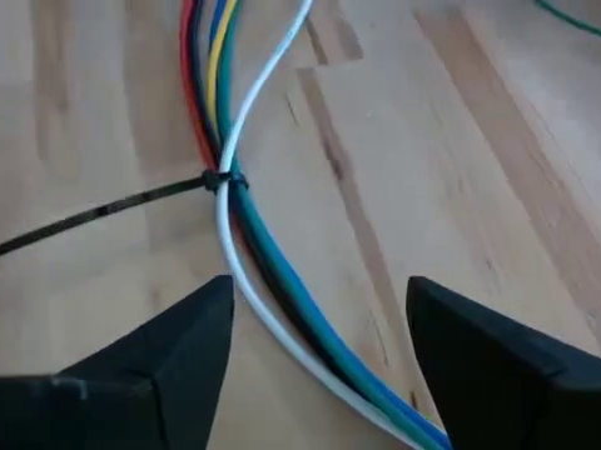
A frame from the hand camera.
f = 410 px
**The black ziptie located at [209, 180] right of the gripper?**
no

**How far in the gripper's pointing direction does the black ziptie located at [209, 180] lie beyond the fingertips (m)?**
0.086m

